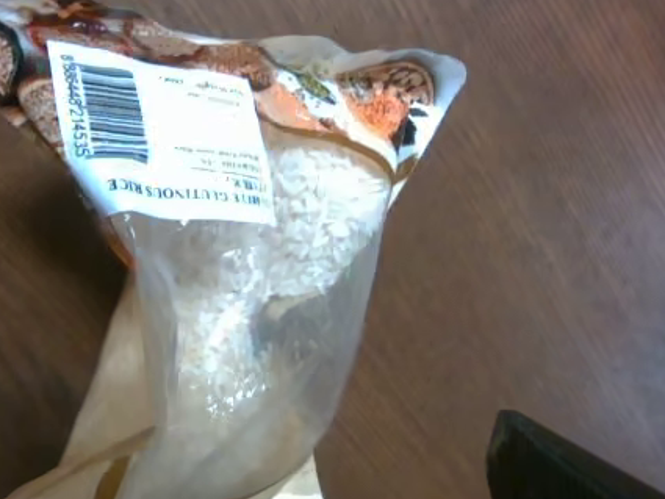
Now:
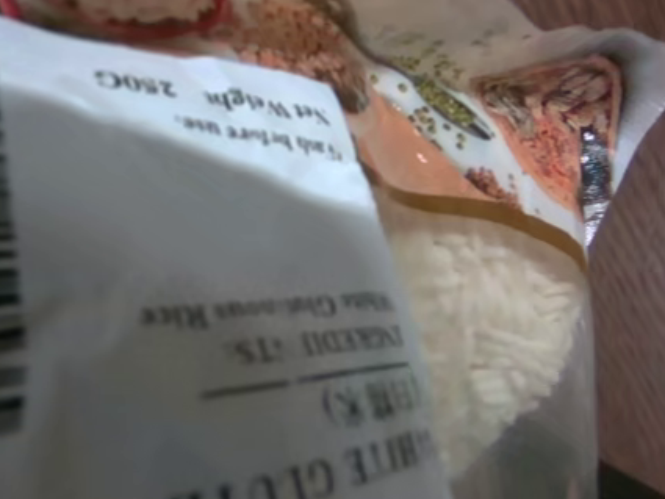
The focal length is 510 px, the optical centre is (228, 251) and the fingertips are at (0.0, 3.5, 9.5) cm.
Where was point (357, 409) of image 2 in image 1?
[238, 184]
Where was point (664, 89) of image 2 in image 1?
[454, 80]
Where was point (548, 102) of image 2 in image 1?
[389, 86]
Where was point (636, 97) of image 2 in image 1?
[440, 84]
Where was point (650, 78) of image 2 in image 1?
[444, 74]
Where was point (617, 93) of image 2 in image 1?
[429, 81]
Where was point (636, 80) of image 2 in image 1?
[437, 74]
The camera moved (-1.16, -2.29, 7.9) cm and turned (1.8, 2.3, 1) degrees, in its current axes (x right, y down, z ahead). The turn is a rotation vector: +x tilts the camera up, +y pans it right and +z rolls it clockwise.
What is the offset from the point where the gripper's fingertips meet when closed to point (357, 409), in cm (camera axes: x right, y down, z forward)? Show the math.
In image 1: (238, 184)
Lens distortion: small
Without the rotation = (238, 184) rotated by (-1.8, -2.3, -1) degrees = (216, 200)
Shift in y = 200 - 409 = -209 px
Pixels from centre = 200 - 251 = -51 px
Depth = (focal length * move down - pixels from centre * move ahead) / shift = (510 * (-2.29) - (-51) * 7.9) / (-209) = (-1167.9 - (-402.9)) / (-209) = -765 / (-209) = 3.7 cm
Right of the camera = (x - centre x) * depth / focal length = (357 - 228) * 3.7 / 510 = 0.9 cm
Down from the camera = (y - centre y) * depth / focal length = (409 - 251) * 3.7 / 510 = 1.1 cm
Offset = (right, down, depth) - fingertips = (0.9, 1.1, 3.7) - (0.0, 3.5, 9.5) = (0.9, -2.4, -5.8) cm
If I closed now, would that point be between the fingertips? no
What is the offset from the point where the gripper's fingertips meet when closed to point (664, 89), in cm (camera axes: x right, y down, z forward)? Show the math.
In image 1: (454, 80)
Lens distortion: small
Without the rotation = (454, 80) rotated by (-1.8, -2.3, -1) degrees = (425, 97)
Shift in x = 425 - 664 = -239 px
Pixels from centre = 425 - 228 = 197 px
Depth = (focal length * move right - pixels from centre * move ahead) / shift = (510 * (-1.16) - 197 * 7.9) / (-239) = (-591.6 - 1556.3) / (-239) = -2147.9 / (-239) = 9.0 cm
Right of the camera = (x - centre x) * depth / focal length = (664 - 228) * 9.0 / 510 = 7.7 cm
Down from the camera = (y - centre y) * depth / focal length = (89 - 251) * 9.0 / 510 = -2.9 cm
Offset = (right, down, depth) - fingertips = (7.7, -2.9, 9.0) - (0.0, 3.5, 9.5) = (7.7, -6.4, -0.5) cm
If I closed now, would that point be between the fingertips? no
